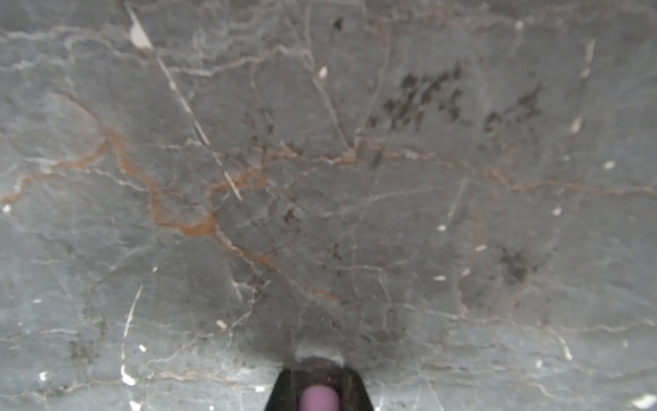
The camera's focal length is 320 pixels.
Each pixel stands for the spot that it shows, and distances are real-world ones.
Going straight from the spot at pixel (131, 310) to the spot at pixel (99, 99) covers 5 centimetres.
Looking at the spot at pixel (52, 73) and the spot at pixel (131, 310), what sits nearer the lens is the spot at pixel (52, 73).
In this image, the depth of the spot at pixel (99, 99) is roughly 7 centimetres.
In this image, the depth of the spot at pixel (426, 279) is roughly 8 centimetres.
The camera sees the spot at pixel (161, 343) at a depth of 9 centimetres.
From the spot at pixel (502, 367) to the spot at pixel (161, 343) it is 10 centimetres.
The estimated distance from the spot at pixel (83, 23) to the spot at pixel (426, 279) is 9 centimetres.
